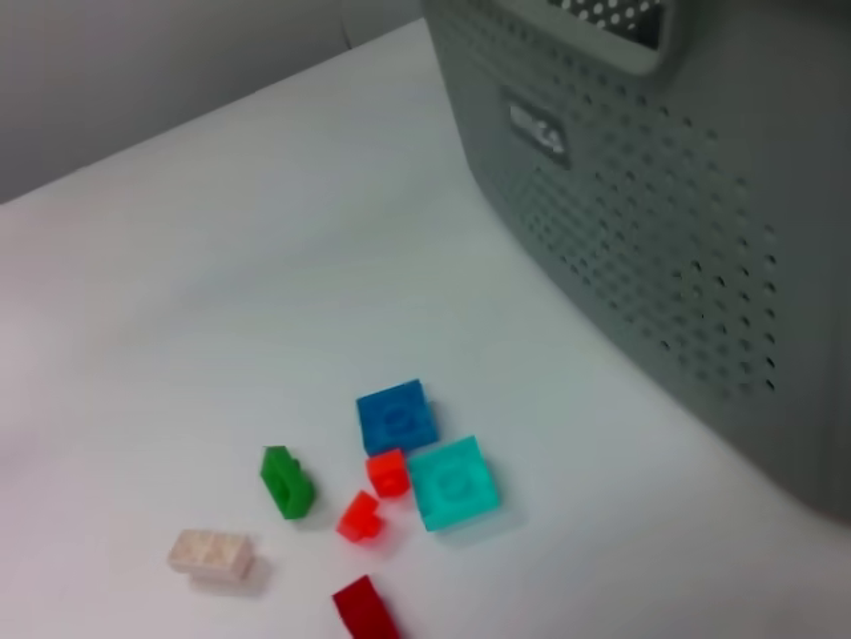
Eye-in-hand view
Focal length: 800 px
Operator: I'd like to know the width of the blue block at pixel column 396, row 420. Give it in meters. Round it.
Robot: 0.03 metres
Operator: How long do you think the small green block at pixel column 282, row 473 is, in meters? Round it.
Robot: 0.03 metres
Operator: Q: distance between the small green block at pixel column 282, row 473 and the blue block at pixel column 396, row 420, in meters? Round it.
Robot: 0.05 metres
